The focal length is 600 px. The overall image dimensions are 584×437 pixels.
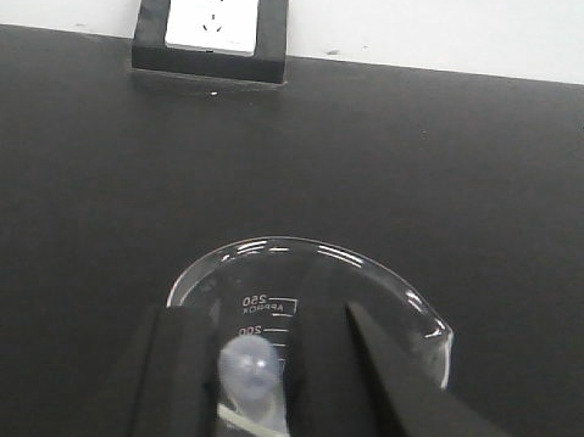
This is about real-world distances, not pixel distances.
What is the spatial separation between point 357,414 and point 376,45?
609 mm

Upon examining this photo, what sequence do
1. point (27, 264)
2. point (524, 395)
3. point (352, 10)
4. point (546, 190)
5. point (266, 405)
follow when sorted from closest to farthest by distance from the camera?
point (266, 405) → point (524, 395) → point (27, 264) → point (546, 190) → point (352, 10)

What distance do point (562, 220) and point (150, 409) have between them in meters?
0.412

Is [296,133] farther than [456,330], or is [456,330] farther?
[296,133]

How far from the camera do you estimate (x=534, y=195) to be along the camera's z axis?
0.463 metres

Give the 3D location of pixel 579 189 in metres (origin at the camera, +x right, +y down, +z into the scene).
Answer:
(0.221, -0.023, 0.483)

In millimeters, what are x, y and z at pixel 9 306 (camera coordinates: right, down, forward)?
(-137, 43, 289)

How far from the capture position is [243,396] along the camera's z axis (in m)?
0.087

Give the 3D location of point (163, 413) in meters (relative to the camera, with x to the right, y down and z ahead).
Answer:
(-0.017, 0.026, 0.081)

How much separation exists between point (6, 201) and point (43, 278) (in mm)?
81

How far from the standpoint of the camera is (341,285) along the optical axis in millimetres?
199

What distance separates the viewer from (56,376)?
0.259 metres

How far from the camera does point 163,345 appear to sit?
0.095 m

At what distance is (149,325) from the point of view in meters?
0.100

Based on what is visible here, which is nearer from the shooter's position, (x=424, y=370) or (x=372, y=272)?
(x=424, y=370)

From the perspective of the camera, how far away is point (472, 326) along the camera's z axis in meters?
0.326

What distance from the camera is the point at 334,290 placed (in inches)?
7.94

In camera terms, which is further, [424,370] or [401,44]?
[401,44]

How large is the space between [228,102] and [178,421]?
0.470 m

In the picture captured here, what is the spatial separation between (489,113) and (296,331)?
527 mm

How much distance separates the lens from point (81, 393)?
0.254 meters

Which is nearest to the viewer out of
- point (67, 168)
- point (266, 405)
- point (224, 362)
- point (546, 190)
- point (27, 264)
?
point (266, 405)

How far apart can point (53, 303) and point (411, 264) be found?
202 mm
